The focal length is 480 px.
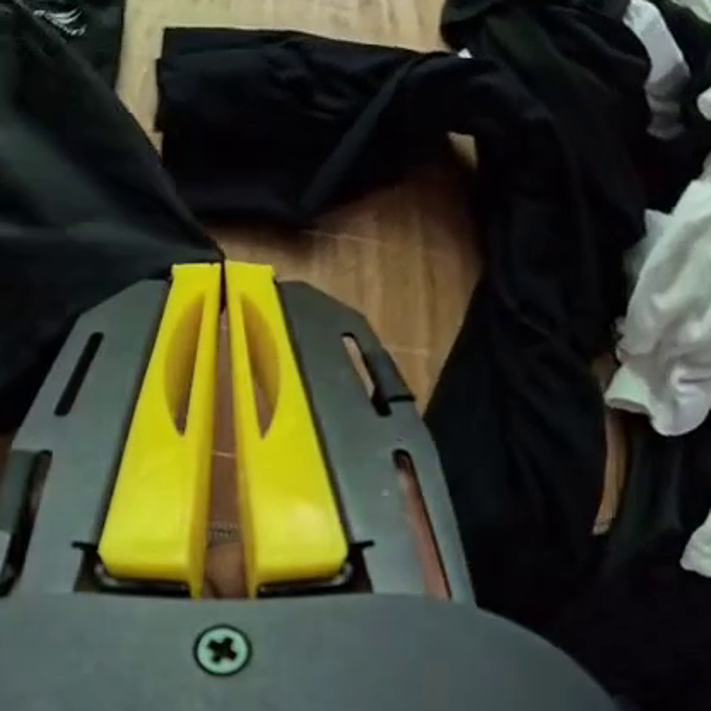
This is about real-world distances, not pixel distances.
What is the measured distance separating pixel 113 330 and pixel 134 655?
6.4cm

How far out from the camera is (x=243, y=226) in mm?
276

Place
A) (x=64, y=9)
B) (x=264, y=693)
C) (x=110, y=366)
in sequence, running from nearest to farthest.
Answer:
(x=264, y=693) → (x=110, y=366) → (x=64, y=9)

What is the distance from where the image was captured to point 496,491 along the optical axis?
0.890 ft

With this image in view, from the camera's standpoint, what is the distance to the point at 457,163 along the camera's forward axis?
352 mm

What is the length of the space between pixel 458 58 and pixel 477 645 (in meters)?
0.318

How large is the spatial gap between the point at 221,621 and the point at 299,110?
29.6cm

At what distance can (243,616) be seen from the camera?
0.051 metres

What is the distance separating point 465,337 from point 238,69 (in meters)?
0.223

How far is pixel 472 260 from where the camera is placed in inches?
12.91

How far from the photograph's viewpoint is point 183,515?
0.064 meters

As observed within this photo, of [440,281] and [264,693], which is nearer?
[264,693]

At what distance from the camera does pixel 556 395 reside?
0.874 feet

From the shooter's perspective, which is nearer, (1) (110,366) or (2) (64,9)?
(1) (110,366)

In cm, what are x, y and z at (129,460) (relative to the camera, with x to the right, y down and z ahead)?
(-3.5, 1.7, 6.8)

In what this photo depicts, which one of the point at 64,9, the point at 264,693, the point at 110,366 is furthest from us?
the point at 64,9

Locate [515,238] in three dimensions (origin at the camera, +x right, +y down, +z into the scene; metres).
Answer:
(0.098, -0.067, 0.280)

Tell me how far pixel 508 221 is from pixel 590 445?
0.462 feet

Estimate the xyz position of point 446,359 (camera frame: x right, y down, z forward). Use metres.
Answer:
(0.056, 0.003, 0.296)

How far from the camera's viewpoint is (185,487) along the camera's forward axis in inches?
2.65

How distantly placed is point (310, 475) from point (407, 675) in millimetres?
34

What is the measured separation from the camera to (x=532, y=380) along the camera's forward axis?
0.271m
